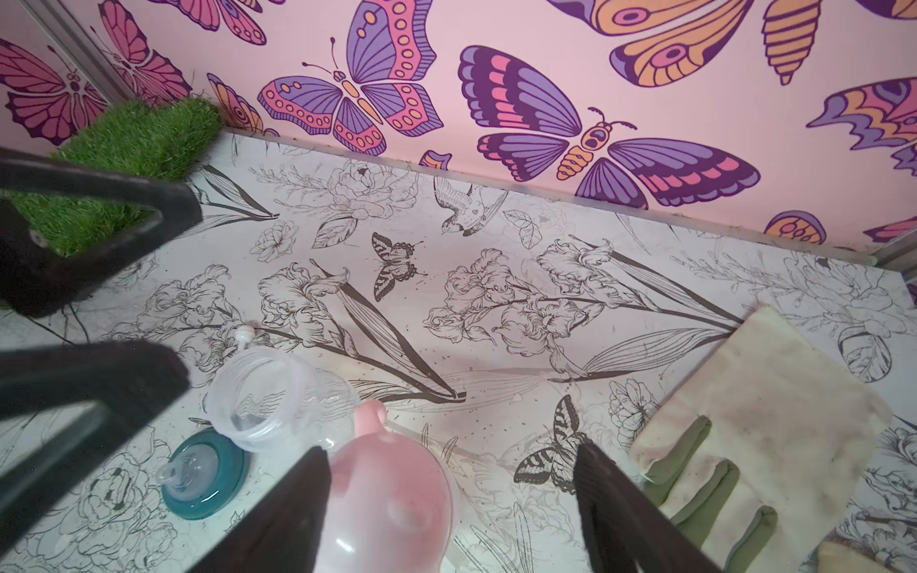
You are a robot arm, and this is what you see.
Q1. is the beige glove located at (797, 419) more right than the gripper fingers
[A] No
[B] Yes
A1. B

Q2. Would moving the gripper 30 cm in its pointing direction leave it still before the beige glove located at (797, 419)?
[A] No
[B] Yes
A2. A

